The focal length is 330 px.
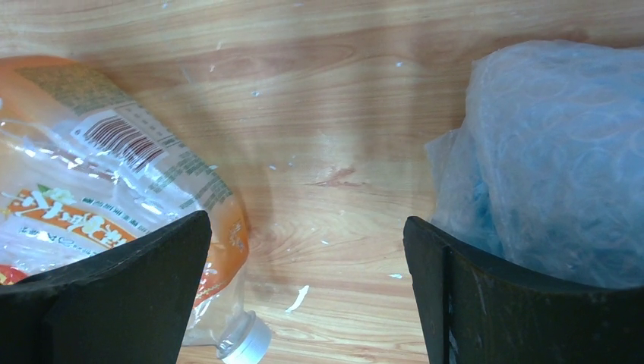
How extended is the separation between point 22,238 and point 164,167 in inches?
3.40

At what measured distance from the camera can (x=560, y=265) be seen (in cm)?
9.1

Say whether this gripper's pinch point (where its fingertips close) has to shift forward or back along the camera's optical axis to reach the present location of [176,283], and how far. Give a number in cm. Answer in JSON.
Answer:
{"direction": "back", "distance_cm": 3.4}

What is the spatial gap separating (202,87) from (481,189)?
137 mm

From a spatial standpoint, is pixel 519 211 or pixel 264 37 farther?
pixel 264 37

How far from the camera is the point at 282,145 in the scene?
17.0 centimetres

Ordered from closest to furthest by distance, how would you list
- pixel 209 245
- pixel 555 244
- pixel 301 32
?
pixel 555 244
pixel 301 32
pixel 209 245

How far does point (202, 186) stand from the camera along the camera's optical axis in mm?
165

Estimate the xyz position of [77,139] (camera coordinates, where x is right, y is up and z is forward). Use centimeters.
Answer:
(-10.1, 1.7, 13.5)

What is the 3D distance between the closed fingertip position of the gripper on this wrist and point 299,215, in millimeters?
39

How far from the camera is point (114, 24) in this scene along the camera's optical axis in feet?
0.526

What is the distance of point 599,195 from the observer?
0.088m

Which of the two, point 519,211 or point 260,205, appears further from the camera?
point 260,205

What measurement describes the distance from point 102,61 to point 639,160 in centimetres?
22.5

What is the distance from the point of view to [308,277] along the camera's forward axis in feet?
0.687

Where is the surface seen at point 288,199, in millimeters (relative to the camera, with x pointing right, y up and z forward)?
(-17, -11, 185)

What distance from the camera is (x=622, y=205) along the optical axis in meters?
0.085

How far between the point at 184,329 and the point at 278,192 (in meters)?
0.084

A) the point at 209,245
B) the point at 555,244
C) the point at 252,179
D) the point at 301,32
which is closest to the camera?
the point at 555,244

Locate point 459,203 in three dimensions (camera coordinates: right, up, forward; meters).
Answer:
(0.053, -0.009, 0.123)

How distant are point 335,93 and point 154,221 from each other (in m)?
0.107

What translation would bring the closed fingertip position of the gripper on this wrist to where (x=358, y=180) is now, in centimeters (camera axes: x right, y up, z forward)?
(2.7, 1.8, 2.0)

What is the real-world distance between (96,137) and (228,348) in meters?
0.132

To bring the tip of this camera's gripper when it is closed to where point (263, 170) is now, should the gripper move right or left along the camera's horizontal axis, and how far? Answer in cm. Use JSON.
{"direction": "left", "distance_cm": 2.5}

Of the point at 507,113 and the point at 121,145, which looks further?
the point at 121,145

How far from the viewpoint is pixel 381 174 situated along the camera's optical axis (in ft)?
0.539

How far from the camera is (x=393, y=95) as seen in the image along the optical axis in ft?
0.478
